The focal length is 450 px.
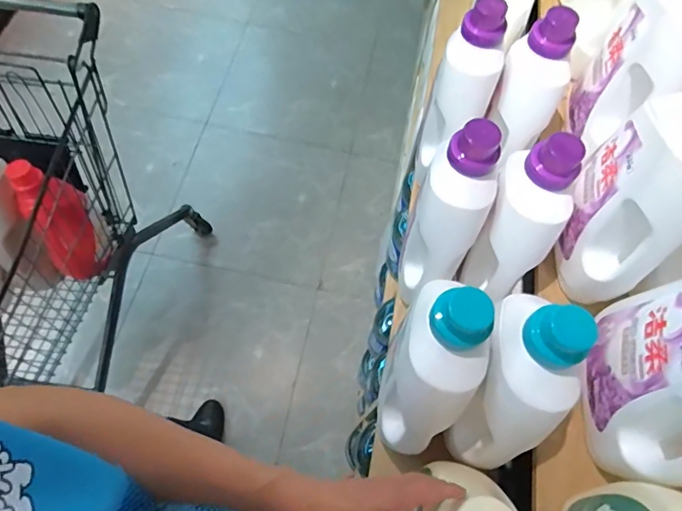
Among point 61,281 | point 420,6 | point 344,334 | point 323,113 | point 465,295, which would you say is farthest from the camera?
point 420,6

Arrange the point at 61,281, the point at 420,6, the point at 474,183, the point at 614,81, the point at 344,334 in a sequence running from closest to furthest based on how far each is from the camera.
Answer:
1. the point at 474,183
2. the point at 614,81
3. the point at 61,281
4. the point at 344,334
5. the point at 420,6

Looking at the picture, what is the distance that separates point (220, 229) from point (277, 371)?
589 mm

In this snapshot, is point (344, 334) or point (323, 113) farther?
point (323, 113)

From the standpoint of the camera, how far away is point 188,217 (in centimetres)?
159.5

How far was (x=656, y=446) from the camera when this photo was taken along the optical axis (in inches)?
19.89

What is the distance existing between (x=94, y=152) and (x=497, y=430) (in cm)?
96.4

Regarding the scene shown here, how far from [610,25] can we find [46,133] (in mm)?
1146

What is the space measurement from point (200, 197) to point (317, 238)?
49.9 centimetres

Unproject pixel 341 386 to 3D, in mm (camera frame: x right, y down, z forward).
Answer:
(3, 413, 1426)

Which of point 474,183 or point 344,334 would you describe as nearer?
point 474,183

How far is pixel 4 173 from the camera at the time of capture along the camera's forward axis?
89.6 centimetres

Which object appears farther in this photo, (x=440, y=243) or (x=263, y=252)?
(x=263, y=252)

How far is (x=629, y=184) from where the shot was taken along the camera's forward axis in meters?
0.555

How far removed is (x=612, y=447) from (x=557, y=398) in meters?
0.134

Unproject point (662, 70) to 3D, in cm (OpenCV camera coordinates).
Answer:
(44.5, -25.5, 62.7)

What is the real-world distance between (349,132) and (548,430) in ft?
5.166

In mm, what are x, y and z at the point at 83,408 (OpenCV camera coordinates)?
(-195, 116, 342)

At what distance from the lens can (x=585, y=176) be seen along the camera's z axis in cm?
66.5

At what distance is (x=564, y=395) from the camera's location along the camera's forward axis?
1.628ft

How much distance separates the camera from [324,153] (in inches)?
73.08

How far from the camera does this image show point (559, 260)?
0.692 meters

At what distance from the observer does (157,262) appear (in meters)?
1.652
